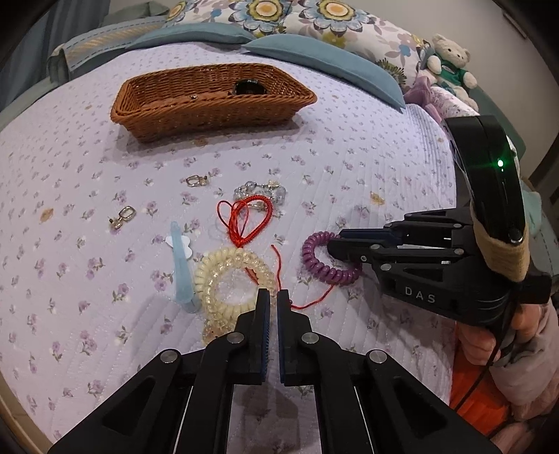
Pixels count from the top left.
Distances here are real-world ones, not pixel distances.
est. distance point x=394, y=257 to point x=273, y=61 ... 0.79 meters
point x=385, y=210 depth (from camera) ... 0.24 meters
measured depth of point x=202, y=317 ... 0.13 meters
point x=394, y=257 z-depth ... 0.13 meters
dist point x=268, y=197 to point x=385, y=210 ... 0.14 meters
distance from camera to point x=341, y=173 ... 0.26 meters
depth at point x=273, y=61 ... 0.57 meters
